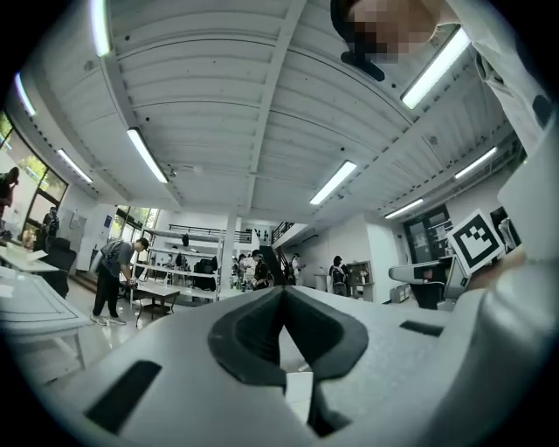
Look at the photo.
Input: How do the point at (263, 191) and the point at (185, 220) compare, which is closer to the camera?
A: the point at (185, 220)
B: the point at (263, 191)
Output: B: the point at (263, 191)
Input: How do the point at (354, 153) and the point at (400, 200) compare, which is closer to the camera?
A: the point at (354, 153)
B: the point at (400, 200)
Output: A: the point at (354, 153)
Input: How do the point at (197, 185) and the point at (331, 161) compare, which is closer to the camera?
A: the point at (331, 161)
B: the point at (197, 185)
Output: A: the point at (331, 161)
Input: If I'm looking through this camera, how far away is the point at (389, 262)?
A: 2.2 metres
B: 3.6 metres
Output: B: 3.6 metres
